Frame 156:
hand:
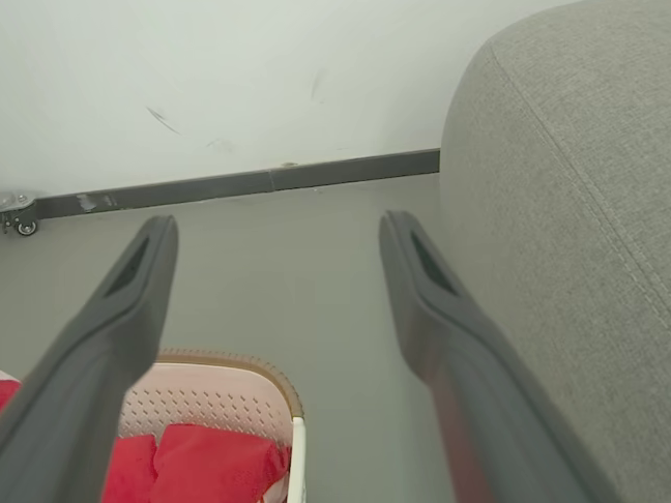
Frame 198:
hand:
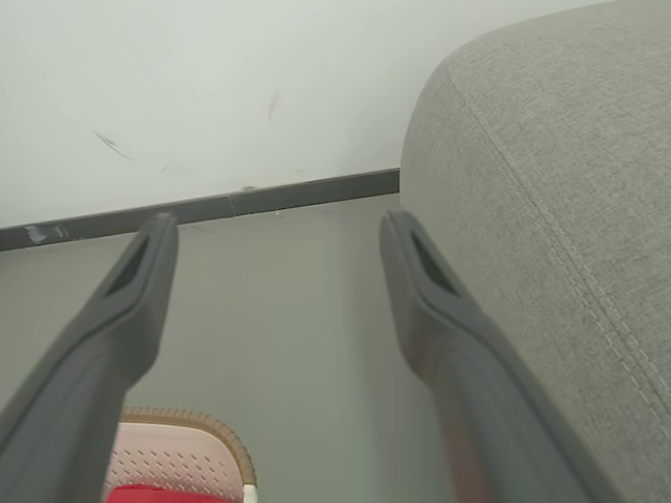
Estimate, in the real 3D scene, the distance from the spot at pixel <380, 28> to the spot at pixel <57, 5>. 431 millimeters
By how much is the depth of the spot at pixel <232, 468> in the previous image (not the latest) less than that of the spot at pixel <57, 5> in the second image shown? 184 millimeters
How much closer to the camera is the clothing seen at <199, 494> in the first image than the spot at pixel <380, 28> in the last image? 278 millimeters
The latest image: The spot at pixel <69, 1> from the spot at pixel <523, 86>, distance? 585 millimeters
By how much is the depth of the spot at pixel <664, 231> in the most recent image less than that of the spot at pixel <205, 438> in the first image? 223 millimeters
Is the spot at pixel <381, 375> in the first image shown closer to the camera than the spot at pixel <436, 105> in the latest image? nope
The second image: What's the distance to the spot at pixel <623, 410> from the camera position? 221 millimeters
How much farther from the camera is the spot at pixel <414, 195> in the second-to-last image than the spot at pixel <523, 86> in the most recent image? 510 millimeters
